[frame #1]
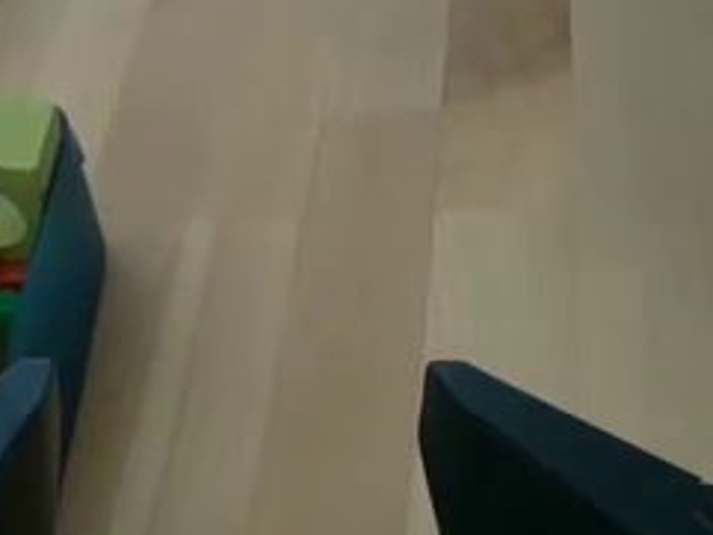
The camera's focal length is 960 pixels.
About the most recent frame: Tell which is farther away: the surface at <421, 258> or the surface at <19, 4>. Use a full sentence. Between the surface at <421, 258> and the surface at <19, 4>, the one lying at greater depth is the surface at <19, 4>.
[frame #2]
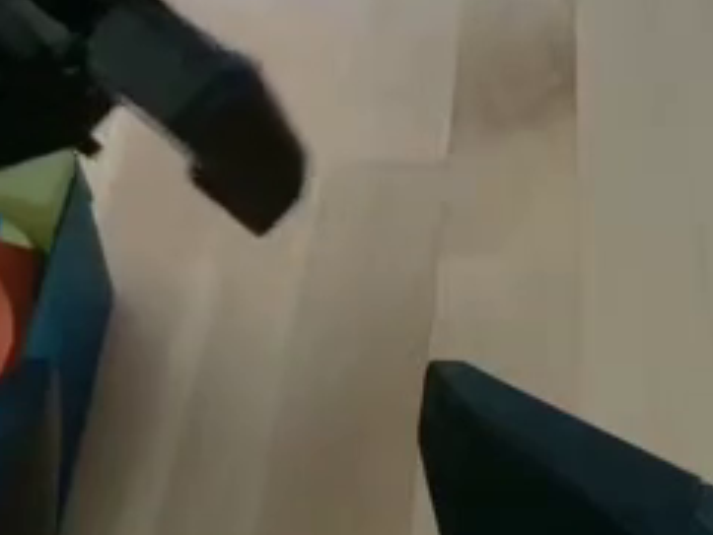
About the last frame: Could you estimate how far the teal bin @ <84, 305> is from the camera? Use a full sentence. The teal bin @ <84, 305> is at a depth of 33.9 cm.
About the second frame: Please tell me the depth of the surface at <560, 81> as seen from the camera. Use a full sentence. The distance between the lens and the surface at <560, 81> is 41.9 cm.
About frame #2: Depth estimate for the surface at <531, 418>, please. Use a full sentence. The z-distance from the camera to the surface at <531, 418> is 9.4 cm.
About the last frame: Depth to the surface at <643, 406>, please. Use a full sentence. The distance from the camera to the surface at <643, 406> comes out to 32.8 cm.
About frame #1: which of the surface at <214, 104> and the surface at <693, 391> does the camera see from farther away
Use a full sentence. Comparing the surface at <214, 104> with the surface at <693, 391>, the object at greater depth is the surface at <214, 104>.
